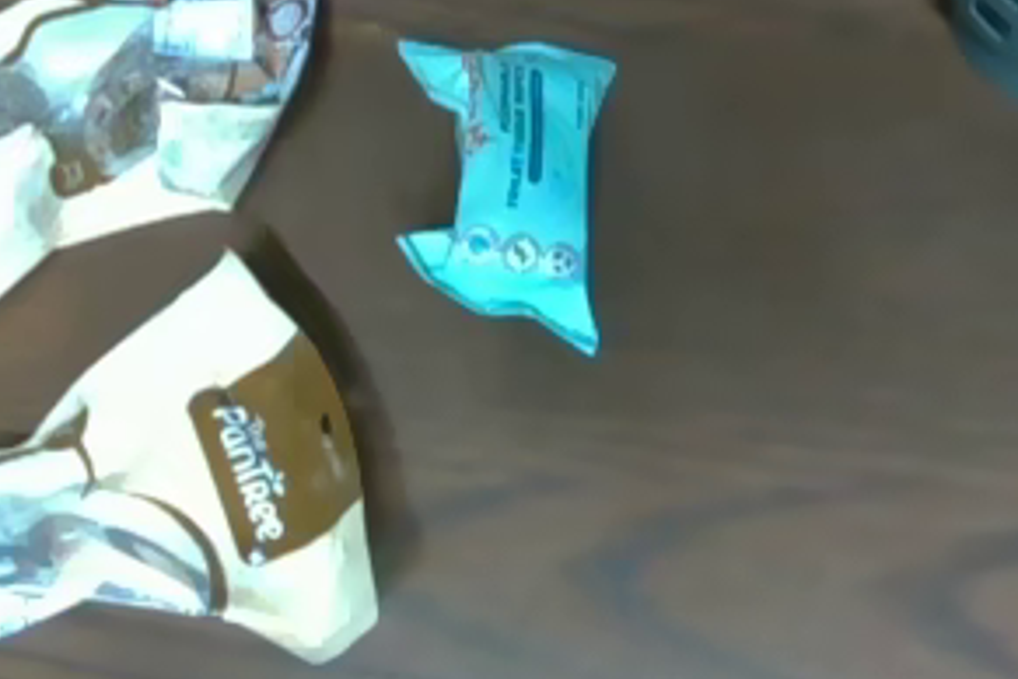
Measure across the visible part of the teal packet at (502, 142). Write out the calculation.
Real size ~ 10.5 cm
Endpoints: (493, 315), (508, 45)
Size in the image = sqrt((508 - 493)**2 + (315 - 45)**2) = 270 px
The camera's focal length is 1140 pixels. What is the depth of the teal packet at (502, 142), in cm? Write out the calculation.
Depth = focal length * real size / size in the image = 1140 * 10.5 / 270 = 44.3 cm
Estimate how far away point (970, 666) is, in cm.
38.5
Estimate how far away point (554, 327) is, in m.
0.41
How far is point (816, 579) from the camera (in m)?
0.40
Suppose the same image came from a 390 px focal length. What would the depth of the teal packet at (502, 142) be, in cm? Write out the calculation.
Depth = focal length * real size / size in the image = 390 * 10.5 / 270 = 15.2 cm
